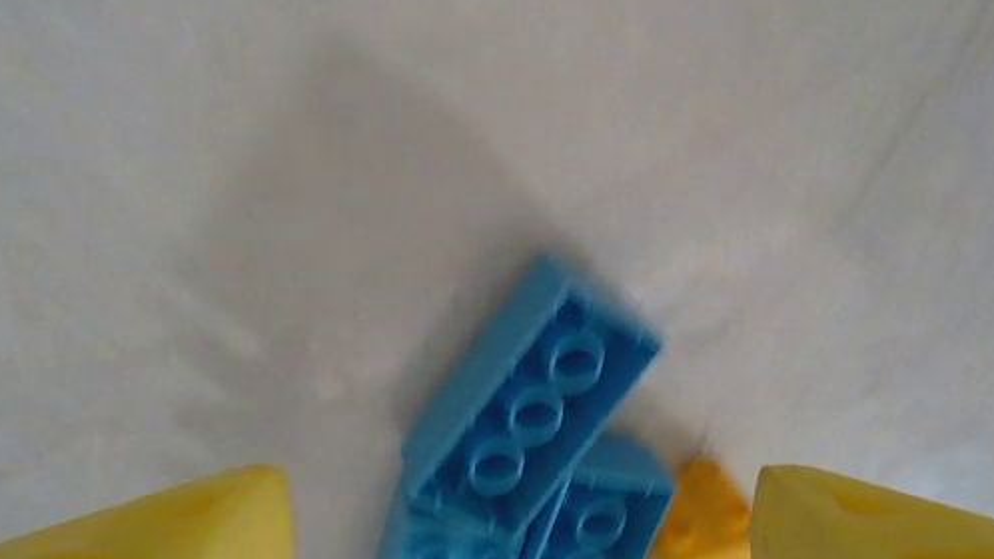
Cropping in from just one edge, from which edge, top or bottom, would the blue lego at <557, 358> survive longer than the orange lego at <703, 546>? bottom
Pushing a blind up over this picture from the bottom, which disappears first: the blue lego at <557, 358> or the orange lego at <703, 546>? the orange lego
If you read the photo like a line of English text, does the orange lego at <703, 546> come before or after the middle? after
